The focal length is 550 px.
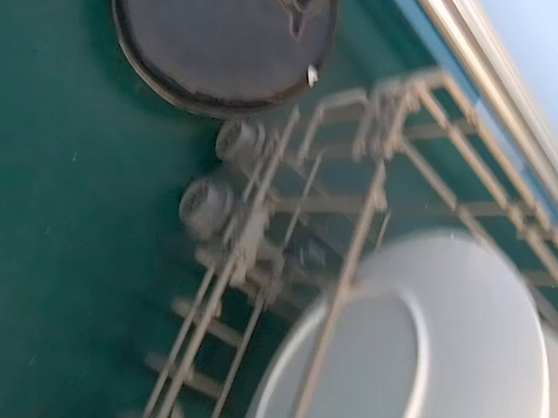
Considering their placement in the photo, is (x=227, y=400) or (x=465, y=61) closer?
(x=227, y=400)

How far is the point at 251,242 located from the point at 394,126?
0.10 metres

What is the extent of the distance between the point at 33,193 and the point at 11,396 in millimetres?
93

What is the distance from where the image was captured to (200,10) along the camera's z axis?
0.34m

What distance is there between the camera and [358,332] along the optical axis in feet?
0.88

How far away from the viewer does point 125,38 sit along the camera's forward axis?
314 millimetres

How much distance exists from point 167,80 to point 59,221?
0.307 ft

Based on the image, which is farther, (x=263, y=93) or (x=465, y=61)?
(x=465, y=61)

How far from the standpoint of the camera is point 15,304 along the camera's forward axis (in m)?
0.30

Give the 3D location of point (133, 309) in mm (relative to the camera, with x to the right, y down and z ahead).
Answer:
(-81, 53, 337)

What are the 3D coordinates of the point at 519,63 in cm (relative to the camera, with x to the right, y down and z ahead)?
(23.6, -13.1, 50.1)

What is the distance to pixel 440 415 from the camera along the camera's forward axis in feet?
0.70

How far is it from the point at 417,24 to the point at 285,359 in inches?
12.09

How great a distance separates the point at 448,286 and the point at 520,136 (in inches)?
12.66

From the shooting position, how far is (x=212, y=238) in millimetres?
345

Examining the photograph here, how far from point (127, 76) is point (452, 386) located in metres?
0.24

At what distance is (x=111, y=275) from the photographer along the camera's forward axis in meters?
0.33

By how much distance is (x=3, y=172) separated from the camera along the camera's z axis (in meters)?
0.29

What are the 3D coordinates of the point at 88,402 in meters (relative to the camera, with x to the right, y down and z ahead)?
(-0.100, 0.095, 0.323)

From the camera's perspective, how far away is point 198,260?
0.36 meters
